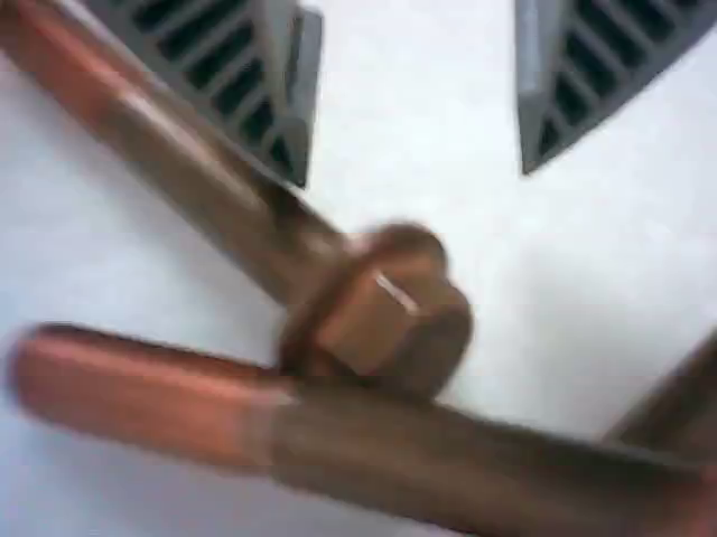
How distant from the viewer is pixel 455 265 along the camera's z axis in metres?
0.139

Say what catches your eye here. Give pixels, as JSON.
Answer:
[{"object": "copper sleeve", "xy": [336, 437]}, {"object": "copper bolt", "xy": [376, 318]}]
